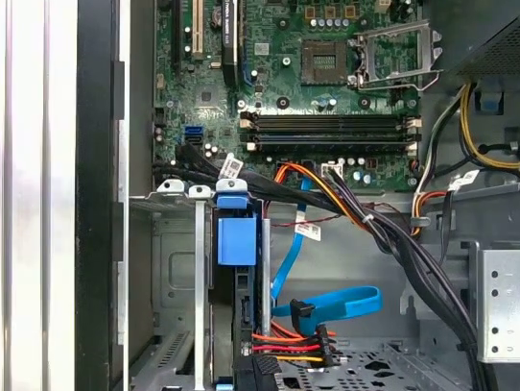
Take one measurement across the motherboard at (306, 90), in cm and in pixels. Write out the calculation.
Real size ~ 24.3 cm
Opposite edges: (154, 88), (419, 93)
Apparent size = sqrt((419 - 154)**2 + (93 - 88)**2) = 265 px
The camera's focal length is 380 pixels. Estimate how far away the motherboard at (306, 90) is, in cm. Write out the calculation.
Distance = focal length * real size / apparent size = 380 * 24.3 / 265 = 34.8 cm
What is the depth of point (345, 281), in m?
0.366
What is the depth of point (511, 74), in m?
0.316
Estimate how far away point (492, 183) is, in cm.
33.9
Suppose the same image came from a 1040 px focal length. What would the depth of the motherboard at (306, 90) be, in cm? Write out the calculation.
Distance = focal length * real size / apparent size = 1040 * 24.3 / 265 = 95.4 cm
